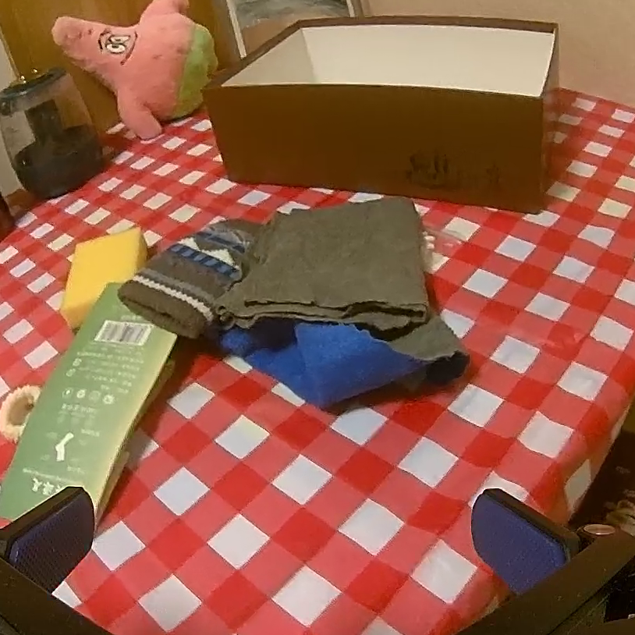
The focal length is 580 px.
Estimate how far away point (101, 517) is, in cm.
35.5
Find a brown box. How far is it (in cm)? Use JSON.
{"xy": [416, 108], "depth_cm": 46.2}
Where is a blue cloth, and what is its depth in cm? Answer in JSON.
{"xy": [329, 361], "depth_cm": 35.6}
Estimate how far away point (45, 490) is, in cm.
36.7
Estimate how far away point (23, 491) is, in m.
0.371
